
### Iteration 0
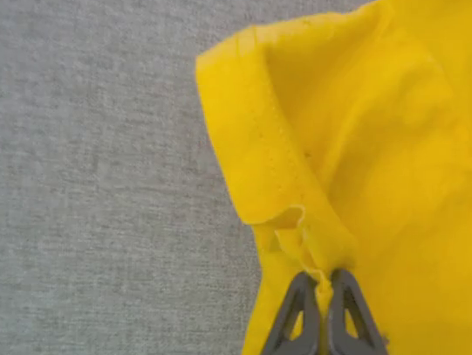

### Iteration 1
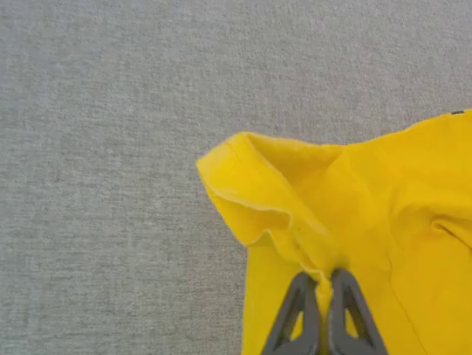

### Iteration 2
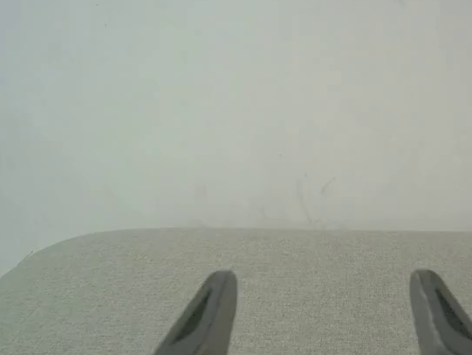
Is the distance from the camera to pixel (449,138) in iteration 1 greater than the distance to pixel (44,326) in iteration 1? yes
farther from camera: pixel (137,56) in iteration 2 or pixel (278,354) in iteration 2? Pixel (137,56) in iteration 2 sits farther back.
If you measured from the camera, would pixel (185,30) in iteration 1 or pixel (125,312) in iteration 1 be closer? Should be pixel (125,312) in iteration 1.
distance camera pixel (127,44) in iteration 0 It's about 5.8 in away.
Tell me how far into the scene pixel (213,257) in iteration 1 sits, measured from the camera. Approximately 7.0 in.
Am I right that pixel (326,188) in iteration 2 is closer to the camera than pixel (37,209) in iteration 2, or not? yes
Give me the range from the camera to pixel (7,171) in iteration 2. Depth: 28.5 in.
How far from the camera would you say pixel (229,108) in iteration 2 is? It's 22.9 in away.
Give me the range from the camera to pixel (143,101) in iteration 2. Looks like 24.0 in.
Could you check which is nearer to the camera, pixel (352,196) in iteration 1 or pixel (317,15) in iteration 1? It looks like pixel (352,196) in iteration 1 is nearer.
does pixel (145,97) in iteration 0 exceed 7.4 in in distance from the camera no
